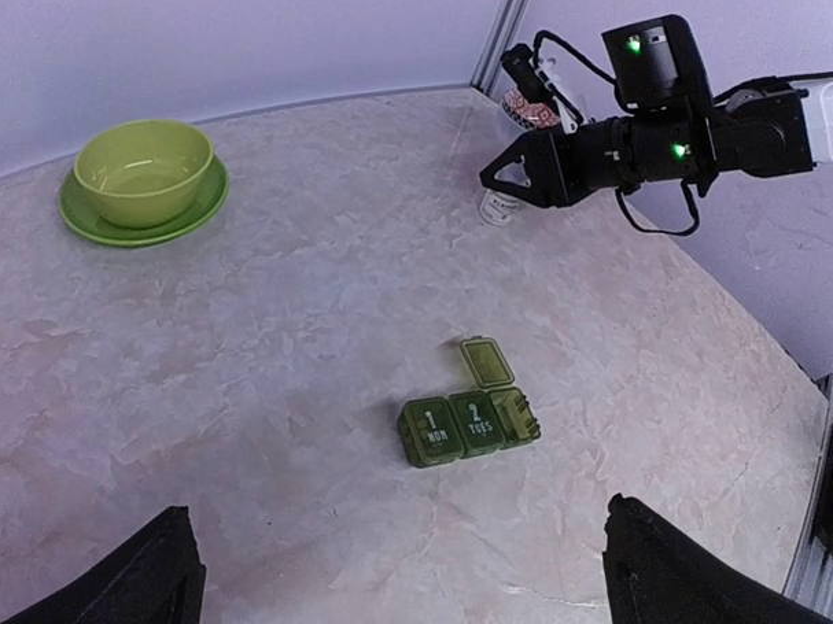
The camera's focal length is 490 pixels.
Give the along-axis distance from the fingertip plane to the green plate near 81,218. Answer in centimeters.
25.5 centimeters.
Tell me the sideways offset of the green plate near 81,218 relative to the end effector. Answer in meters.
Left: 0.246 meters.
